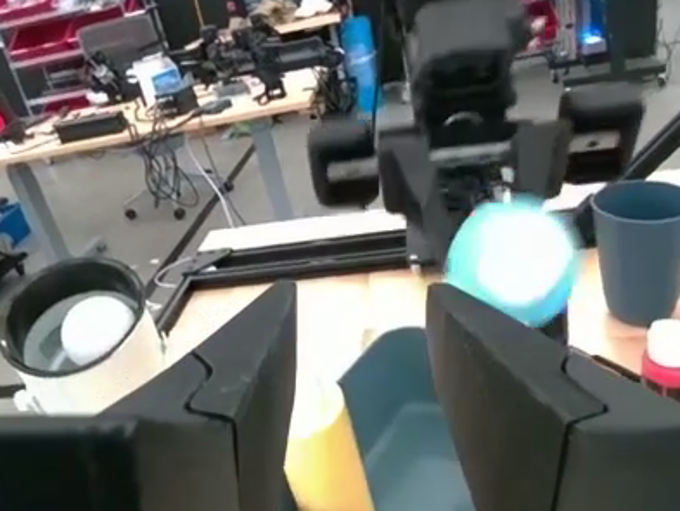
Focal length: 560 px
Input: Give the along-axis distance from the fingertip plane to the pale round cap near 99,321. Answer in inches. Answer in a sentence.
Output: The forward distance from the fingertips along the gripper's axis to the pale round cap near 99,321 is 10.9 in.
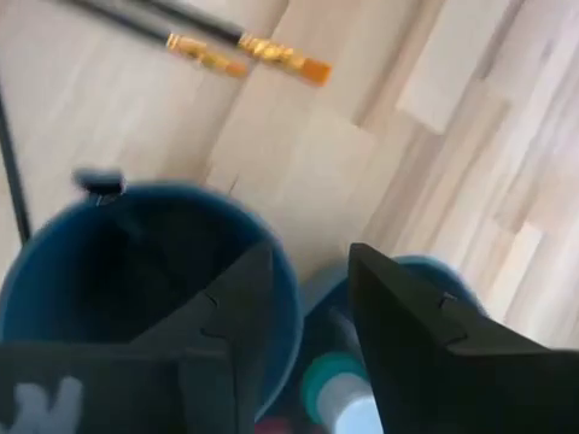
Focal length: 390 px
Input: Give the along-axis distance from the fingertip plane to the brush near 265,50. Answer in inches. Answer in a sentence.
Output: The forward distance from the fingertips along the gripper's axis to the brush near 265,50 is 6.2 in.
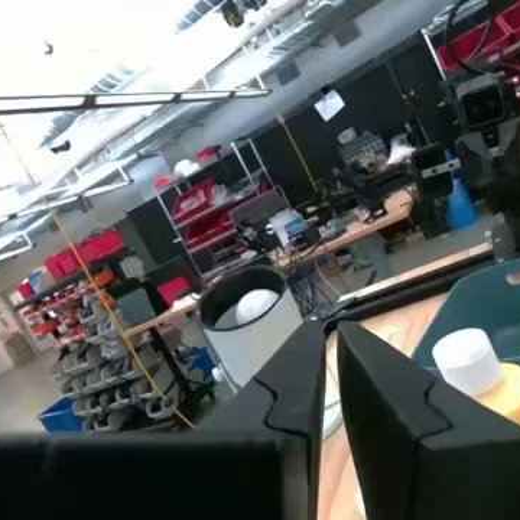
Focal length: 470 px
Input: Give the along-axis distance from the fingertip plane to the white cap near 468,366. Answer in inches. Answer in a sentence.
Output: The forward distance from the fingertips along the gripper's axis to the white cap near 468,366 is 3.6 in.
